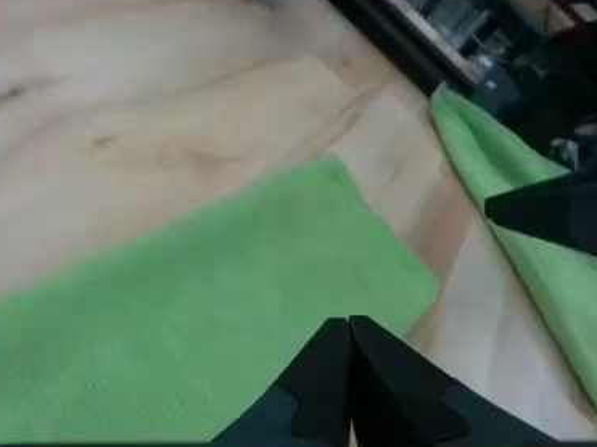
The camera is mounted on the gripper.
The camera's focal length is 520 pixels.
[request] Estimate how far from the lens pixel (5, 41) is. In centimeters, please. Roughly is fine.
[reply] 24 centimeters.
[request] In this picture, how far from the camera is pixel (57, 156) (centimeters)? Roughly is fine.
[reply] 21 centimeters.
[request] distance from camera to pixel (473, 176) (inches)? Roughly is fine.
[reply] 16 inches.
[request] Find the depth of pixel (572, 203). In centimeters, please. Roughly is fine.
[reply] 24 centimeters.
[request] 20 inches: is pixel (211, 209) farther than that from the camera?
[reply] No.
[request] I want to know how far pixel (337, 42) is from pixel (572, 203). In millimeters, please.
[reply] 267 millimeters.
